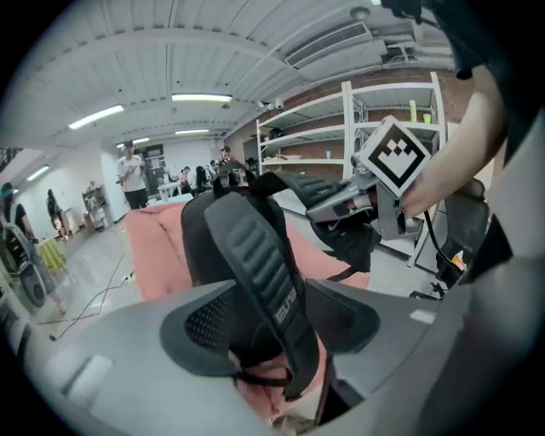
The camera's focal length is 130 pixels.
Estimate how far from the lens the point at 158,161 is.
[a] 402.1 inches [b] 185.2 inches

b

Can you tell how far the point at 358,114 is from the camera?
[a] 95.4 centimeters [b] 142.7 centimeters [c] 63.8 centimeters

b

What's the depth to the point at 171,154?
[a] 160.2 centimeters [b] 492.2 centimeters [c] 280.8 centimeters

b

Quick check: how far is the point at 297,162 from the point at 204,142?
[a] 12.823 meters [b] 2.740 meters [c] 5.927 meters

c

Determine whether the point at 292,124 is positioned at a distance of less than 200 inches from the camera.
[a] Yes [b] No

a

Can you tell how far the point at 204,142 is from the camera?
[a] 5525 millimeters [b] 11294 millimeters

a

